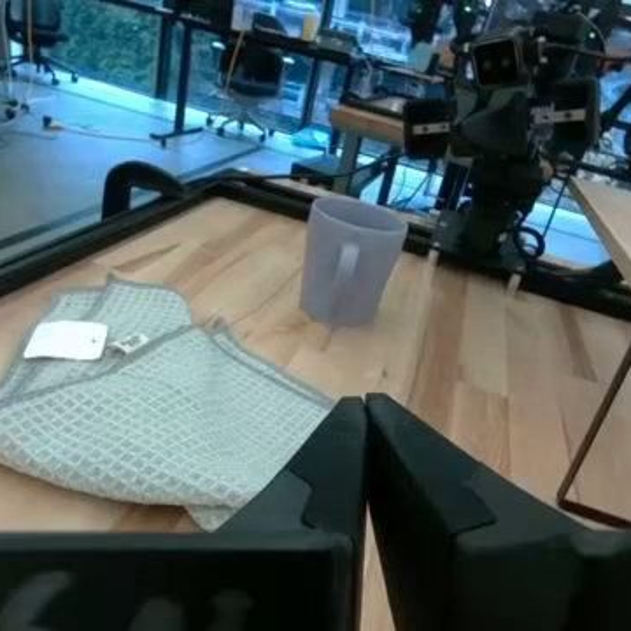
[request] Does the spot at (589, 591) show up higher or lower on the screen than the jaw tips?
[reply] Lower
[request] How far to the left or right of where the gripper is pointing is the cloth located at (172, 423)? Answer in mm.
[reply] Left 87 millimetres
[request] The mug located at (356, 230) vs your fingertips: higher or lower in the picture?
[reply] Higher
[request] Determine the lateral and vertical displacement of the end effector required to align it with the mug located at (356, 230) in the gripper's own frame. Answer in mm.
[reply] Right 28 millimetres, down 34 millimetres
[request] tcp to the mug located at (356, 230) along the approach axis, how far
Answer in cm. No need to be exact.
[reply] 37 centimetres
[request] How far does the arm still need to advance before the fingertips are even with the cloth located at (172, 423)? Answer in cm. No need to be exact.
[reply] 18 centimetres
